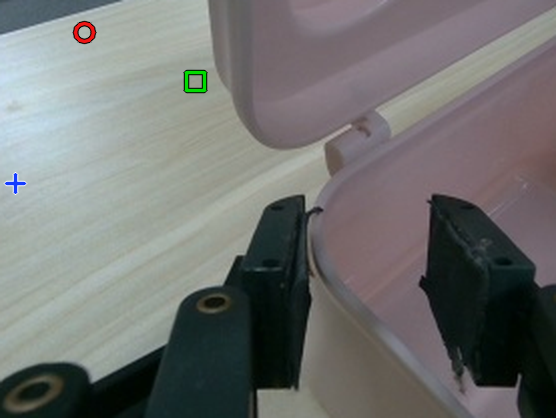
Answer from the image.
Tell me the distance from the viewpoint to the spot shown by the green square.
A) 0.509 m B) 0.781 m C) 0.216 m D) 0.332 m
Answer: D)
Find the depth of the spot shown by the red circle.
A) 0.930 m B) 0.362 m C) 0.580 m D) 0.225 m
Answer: B)
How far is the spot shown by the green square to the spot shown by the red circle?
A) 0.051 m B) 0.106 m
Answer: B)
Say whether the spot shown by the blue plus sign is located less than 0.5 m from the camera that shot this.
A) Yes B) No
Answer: A)
